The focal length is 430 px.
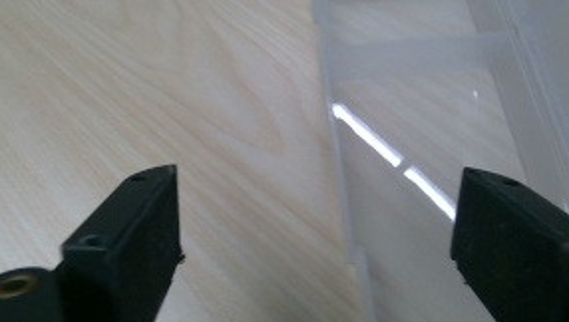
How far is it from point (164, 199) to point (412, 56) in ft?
0.436

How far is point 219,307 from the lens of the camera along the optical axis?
0.467 ft

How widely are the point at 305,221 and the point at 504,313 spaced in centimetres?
7.9

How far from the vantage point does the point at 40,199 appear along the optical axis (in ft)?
0.528

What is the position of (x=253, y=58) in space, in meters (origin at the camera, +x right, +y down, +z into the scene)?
(-0.013, -0.044, 0.185)

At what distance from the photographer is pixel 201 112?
0.174 meters

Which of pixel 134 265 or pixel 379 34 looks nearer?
pixel 134 265

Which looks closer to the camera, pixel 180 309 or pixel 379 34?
pixel 180 309

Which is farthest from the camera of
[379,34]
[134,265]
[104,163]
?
[379,34]

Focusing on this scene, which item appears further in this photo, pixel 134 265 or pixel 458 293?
pixel 458 293

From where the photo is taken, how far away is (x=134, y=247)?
0.233 feet

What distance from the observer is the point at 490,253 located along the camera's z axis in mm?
87

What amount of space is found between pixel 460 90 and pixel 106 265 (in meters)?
0.153

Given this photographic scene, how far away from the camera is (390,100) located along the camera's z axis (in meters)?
0.173

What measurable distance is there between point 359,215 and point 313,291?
0.031 metres

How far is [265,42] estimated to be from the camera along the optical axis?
0.188 metres

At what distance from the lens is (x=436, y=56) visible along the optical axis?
18.1 cm

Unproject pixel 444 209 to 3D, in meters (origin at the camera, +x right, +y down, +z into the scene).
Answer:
(0.056, 0.017, 0.154)

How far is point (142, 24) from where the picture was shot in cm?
19.5

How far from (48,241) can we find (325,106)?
115 millimetres

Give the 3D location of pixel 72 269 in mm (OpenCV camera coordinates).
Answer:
(-32, 16, 64)

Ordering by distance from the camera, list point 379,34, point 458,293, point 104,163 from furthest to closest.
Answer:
point 379,34 → point 104,163 → point 458,293

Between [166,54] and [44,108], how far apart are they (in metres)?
0.055
